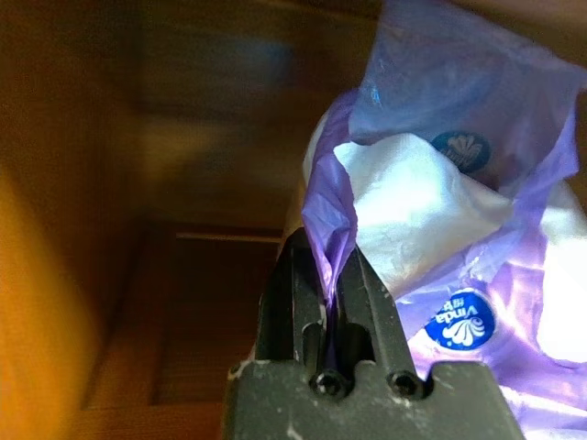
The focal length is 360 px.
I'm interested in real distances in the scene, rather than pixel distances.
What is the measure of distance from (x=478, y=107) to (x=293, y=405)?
5.38 inches

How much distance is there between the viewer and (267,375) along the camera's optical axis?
0.060 m

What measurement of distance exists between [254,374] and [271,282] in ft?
0.071

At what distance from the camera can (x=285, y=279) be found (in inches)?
3.08

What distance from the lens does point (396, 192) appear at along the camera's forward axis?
0.122 meters

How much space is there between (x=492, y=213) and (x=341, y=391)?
9.8 cm

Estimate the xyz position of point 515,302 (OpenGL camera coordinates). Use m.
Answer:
(0.077, -0.027, -0.127)

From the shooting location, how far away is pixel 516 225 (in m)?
0.133

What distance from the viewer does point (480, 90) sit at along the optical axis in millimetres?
144

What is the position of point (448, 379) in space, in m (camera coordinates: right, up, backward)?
(0.026, -0.027, -0.062)

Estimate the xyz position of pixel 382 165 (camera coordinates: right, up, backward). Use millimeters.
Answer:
(29, 19, -122)

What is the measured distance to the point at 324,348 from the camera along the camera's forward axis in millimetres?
73

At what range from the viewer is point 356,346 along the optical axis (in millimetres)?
71

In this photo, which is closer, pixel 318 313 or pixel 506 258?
pixel 318 313

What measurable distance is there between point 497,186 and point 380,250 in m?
0.063

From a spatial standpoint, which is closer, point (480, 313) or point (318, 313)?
point (318, 313)

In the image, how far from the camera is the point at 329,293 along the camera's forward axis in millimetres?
76

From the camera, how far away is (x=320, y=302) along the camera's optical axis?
0.242 feet

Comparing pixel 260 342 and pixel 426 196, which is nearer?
pixel 260 342

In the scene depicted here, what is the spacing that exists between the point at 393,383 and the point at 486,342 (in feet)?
0.254

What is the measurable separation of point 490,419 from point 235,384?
0.134 ft
